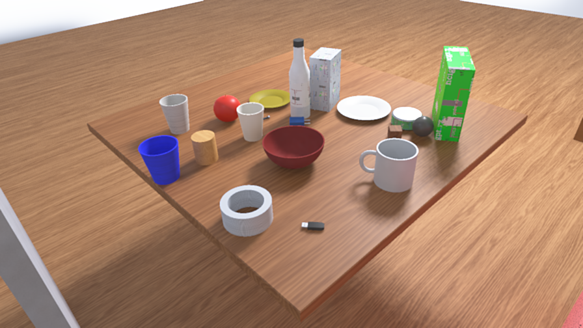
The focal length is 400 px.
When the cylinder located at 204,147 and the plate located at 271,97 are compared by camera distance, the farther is the plate.
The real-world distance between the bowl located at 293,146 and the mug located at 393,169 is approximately 291 millimeters.
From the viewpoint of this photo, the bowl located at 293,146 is 1050 millimeters away.
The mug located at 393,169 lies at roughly 864 millimeters from the camera.
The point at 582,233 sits 1604 millimeters from the camera.
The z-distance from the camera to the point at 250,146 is 1081 millimeters.
